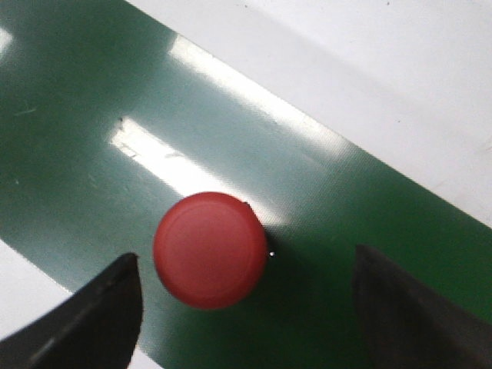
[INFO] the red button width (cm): 3.6
